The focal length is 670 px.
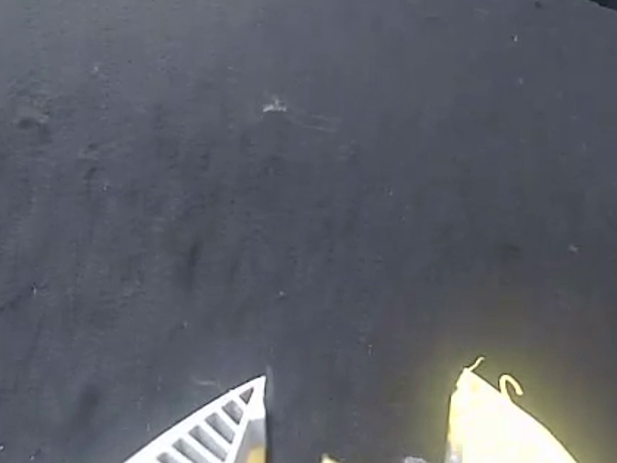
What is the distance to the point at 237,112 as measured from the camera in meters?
0.351

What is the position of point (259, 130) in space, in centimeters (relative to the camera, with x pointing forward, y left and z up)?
(34.5, 2.5, 5.1)

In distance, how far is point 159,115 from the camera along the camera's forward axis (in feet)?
1.126

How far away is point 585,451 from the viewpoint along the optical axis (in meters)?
0.259

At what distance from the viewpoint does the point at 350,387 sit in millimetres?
266

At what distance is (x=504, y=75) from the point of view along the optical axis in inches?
15.49

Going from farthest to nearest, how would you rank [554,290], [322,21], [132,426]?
[322,21] → [554,290] → [132,426]

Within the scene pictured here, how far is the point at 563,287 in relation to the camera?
307 mm

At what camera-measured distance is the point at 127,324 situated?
0.272 meters

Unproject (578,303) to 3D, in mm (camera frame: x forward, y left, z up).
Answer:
(302, -124, -33)

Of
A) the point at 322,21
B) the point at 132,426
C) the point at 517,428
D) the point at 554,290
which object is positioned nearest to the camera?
the point at 517,428

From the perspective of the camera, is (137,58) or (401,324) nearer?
(401,324)

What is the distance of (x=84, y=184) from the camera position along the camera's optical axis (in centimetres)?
31.2

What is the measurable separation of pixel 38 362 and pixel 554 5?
377 mm

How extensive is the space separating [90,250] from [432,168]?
0.170 meters

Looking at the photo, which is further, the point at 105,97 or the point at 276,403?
the point at 105,97

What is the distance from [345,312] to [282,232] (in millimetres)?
49

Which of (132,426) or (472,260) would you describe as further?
(472,260)

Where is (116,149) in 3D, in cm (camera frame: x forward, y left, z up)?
(32.7, 9.1, 3.9)

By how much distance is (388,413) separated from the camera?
0.857 ft

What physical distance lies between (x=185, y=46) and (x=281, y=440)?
22.7 centimetres

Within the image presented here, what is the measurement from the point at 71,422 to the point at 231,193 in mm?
125
